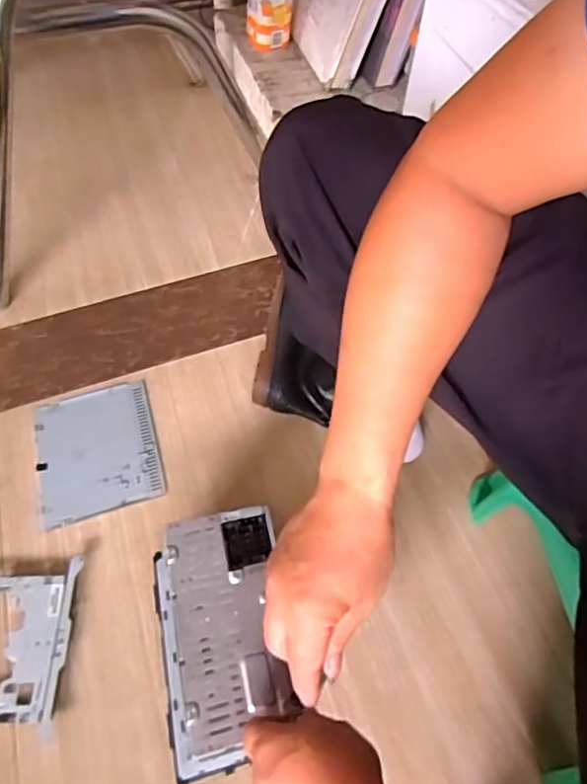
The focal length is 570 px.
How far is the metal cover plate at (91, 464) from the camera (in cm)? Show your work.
Edges: (35, 468), (158, 442)
Physical span ≈ 17.3 cm
Span in pixels = √((158 - 35)² + (468 - 442)²) = 126 px
Distance = focal length × physical span / span in pixels = 570 × 17.3 / 126 = 78.3 cm
